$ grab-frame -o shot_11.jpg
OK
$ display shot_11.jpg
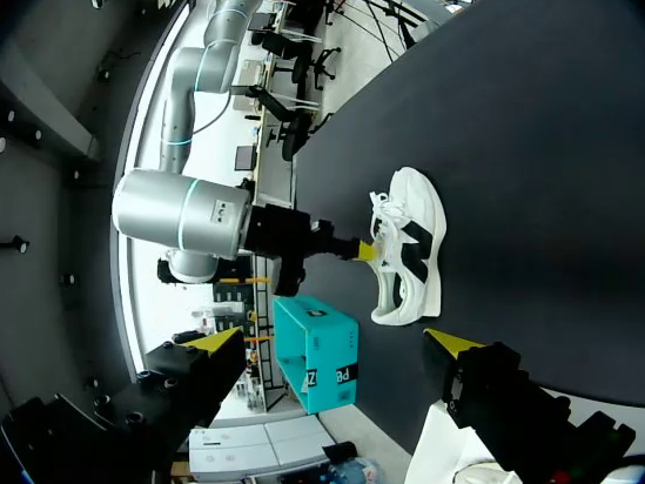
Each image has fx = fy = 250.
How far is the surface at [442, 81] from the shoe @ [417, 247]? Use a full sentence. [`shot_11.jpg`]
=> The segment joining the surface at [442, 81] and the shoe @ [417, 247] has a length of 1.1 feet.
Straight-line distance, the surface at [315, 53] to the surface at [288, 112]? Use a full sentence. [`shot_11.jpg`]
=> The surface at [315, 53] and the surface at [288, 112] sit about 6.4 feet from each other.
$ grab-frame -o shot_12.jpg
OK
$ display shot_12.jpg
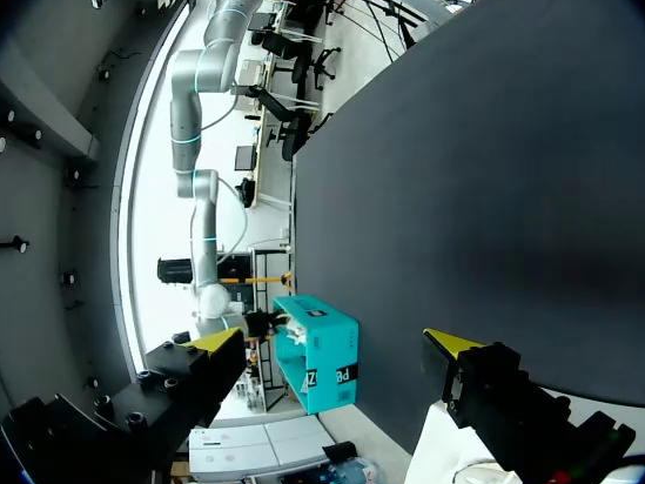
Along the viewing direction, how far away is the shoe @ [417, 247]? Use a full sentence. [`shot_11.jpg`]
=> The estimated depth of the shoe @ [417, 247] from the camera is 1.3 feet.
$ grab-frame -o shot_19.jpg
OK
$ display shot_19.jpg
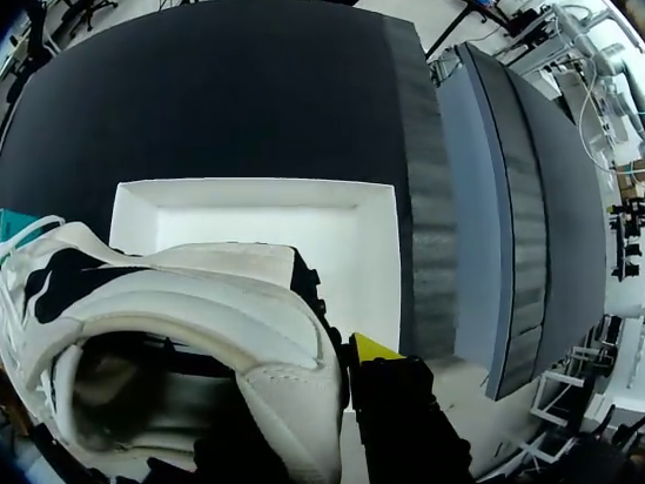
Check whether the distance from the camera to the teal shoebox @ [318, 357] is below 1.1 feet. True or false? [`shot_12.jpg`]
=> false
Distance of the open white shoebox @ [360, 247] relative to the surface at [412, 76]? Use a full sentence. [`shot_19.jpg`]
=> The 3D distance between the surface at [412, 76] and the open white shoebox @ [360, 247] comes to 1.6 feet.
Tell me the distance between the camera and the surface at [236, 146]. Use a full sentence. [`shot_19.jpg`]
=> The distance from the camera to the surface at [236, 146] is 1.4 feet.
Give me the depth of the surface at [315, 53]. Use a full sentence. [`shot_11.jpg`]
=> Seen from the camera, the surface at [315, 53] lies at a depth of 10.7 feet.
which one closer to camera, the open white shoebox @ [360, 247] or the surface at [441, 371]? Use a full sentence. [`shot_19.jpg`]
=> Of the open white shoebox @ [360, 247] and the surface at [441, 371], nearest the camera position is the open white shoebox @ [360, 247].
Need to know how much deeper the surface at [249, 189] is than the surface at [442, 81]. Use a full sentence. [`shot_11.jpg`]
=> Along the optical axis, the surface at [249, 189] is offset behind the surface at [442, 81] by 8.4 feet.
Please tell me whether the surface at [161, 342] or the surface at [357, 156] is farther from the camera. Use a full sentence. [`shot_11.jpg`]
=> In terms of distance to the camera, between the surface at [161, 342] and the surface at [357, 156] the larger belongs to the surface at [161, 342].
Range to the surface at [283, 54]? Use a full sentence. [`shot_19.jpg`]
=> The camera sees the surface at [283, 54] at a depth of 1.5 feet.
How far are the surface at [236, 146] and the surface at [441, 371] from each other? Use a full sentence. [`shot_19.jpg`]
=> The distance of the surface at [236, 146] from the surface at [441, 371] is about 5.5 feet.
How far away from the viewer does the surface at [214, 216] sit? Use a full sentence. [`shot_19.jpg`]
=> The camera's distance to the surface at [214, 216] comes out to 1.3 feet.
